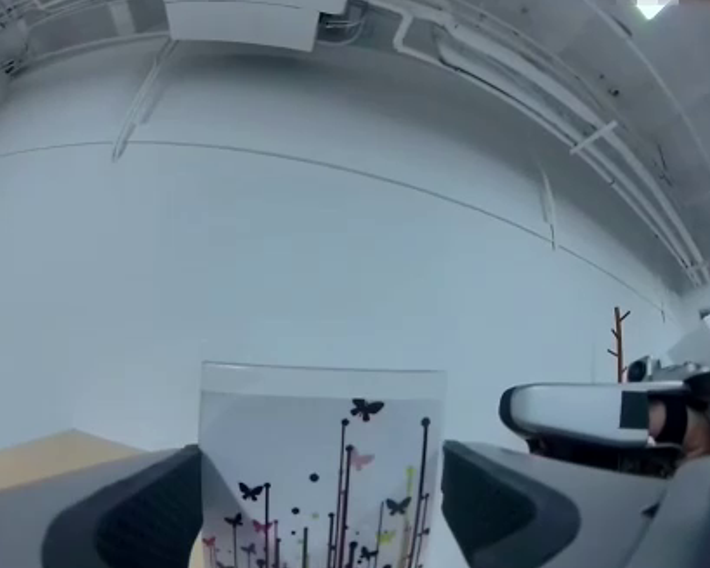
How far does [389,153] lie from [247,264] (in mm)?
910

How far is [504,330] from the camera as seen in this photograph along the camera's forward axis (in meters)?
1.228

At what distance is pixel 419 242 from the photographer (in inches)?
47.44

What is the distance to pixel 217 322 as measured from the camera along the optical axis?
0.874 meters

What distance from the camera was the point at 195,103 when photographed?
1.100 meters

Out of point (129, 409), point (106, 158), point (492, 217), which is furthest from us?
point (492, 217)

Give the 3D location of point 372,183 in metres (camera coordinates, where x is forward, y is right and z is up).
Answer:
(1.222, 0.087, 0.475)

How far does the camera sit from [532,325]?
129.7 cm

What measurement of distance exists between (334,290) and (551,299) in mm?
1297

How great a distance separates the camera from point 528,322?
1.295m

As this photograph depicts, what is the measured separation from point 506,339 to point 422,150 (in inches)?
42.38

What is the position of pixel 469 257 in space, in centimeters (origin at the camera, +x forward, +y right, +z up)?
(127.1, 56.5, 13.4)

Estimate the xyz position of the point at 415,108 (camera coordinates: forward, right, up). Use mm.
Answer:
(1485, 388, 1075)

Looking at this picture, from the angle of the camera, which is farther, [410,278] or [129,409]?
[410,278]

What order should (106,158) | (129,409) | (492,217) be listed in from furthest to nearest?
(492,217) → (106,158) → (129,409)

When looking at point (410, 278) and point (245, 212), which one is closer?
point (245, 212)

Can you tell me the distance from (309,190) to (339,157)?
0.250 m

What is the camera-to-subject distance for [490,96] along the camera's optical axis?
5.551 ft

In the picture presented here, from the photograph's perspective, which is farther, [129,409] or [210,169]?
[210,169]

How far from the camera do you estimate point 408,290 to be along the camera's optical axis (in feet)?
3.687

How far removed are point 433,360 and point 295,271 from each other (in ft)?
2.227

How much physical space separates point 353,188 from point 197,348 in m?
0.944

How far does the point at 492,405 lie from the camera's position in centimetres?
110.9
